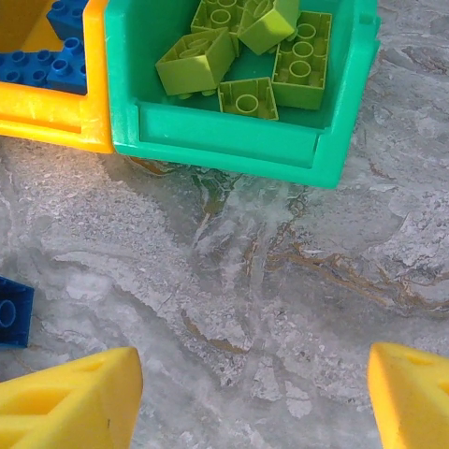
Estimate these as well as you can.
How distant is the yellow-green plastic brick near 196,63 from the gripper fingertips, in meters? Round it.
Distance is 0.16 meters.
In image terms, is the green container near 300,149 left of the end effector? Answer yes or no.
no
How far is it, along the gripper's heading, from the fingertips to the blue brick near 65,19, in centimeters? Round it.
Approx. 21 centimeters.
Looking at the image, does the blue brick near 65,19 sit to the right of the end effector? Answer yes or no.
no
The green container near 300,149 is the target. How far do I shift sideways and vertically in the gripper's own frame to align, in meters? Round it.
It's 0.02 meters right and 0.03 meters up in the gripper's frame.
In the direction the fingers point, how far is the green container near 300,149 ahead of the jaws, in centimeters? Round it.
11 centimeters.
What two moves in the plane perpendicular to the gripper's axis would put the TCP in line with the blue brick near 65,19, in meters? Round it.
To line the gripper up with the blue brick near 65,19 in its own frame, it should move 0.13 meters left and 0.09 meters up.
